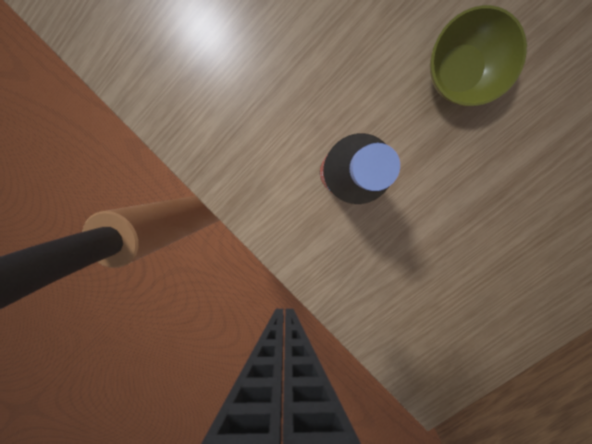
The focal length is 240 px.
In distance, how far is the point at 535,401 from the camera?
0.414m

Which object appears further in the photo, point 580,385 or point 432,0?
point 580,385

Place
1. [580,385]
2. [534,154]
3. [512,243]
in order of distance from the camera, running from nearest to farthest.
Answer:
1. [534,154]
2. [512,243]
3. [580,385]

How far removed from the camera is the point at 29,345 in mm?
1369

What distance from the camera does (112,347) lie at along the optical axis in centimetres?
133.4

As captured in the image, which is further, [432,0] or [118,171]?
[118,171]

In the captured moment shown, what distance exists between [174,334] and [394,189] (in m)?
1.384

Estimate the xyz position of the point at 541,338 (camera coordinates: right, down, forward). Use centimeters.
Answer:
(37.7, 17.8, 37.6)

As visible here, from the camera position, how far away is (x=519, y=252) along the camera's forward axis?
35.5cm

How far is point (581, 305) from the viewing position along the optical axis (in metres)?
0.363

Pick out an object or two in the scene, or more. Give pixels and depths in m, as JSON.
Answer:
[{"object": "bowl", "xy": [478, 55], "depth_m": 0.309}, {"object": "bottle", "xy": [364, 168], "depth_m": 0.159}]

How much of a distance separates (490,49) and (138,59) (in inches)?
18.20

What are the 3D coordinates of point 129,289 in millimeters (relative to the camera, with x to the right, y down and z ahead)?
(-856, 351, 1263)

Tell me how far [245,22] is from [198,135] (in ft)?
0.525

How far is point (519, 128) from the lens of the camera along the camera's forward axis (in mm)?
325

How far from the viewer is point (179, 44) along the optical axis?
0.334 metres

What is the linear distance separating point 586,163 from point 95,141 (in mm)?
1570

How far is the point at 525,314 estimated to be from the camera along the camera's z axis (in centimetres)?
37.1
